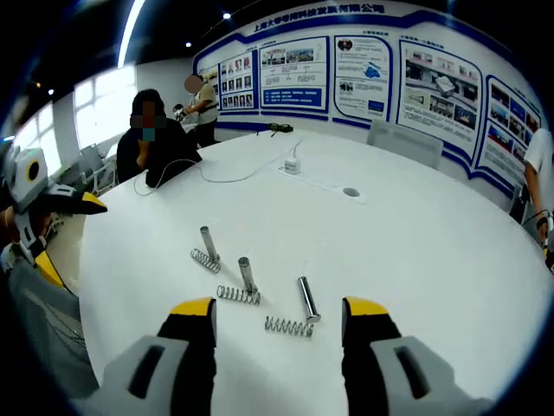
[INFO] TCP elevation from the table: 74mm
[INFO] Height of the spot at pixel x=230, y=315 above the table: 0mm
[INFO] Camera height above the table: 198mm
